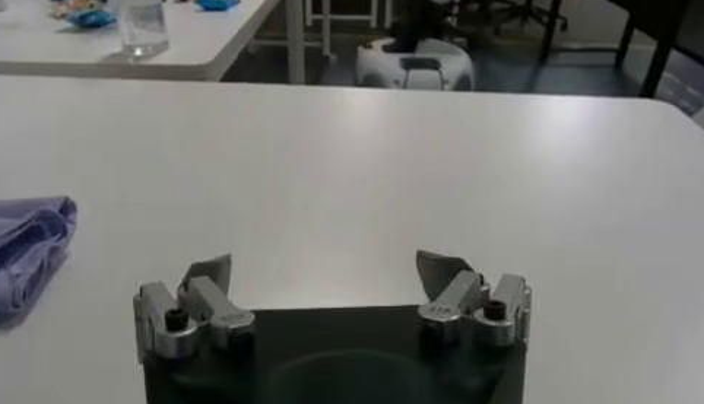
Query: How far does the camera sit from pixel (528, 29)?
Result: About 359.6 cm.
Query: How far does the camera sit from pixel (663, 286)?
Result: About 33.9 cm.
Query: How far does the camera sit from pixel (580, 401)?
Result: About 26.5 cm.
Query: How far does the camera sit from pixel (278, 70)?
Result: About 288.8 cm.
